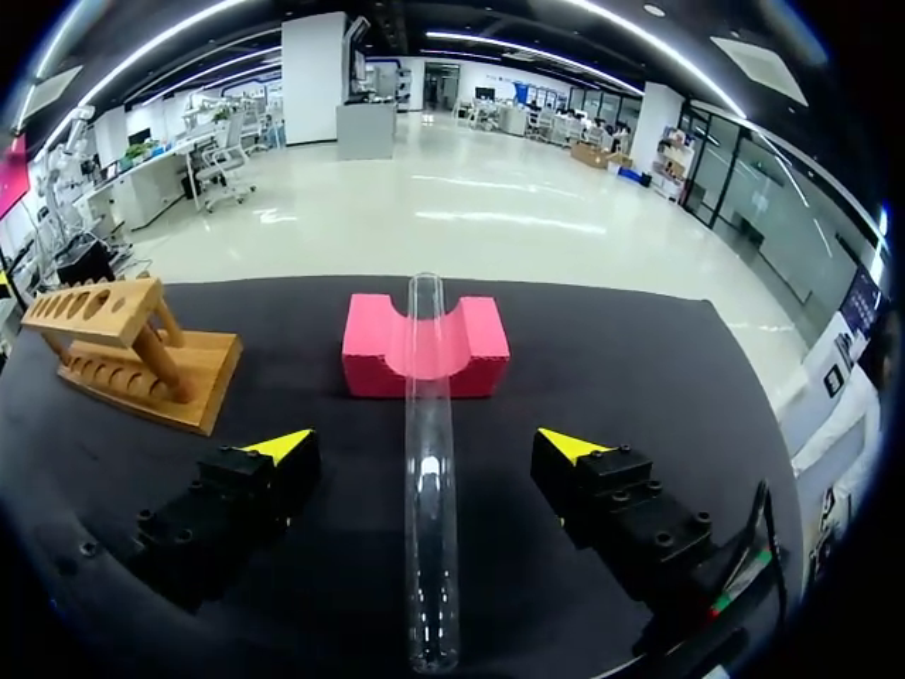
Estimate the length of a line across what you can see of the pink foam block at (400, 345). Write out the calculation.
Real size ~ 7.8 cm
Endpoints: (342, 345), (506, 345)
Size in pixels = 506 - 342 = 164 px
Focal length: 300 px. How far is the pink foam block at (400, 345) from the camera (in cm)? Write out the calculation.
Distance = focal length * real size / size in pixels = 300 * 7.8 / 164 = 14.3 cm
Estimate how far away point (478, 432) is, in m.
0.15
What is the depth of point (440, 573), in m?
0.08
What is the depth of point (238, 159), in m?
2.10
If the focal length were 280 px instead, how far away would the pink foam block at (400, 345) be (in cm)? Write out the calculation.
Distance = focal length * real size / size in pixels = 280 * 7.8 / 164 = 13.3 cm
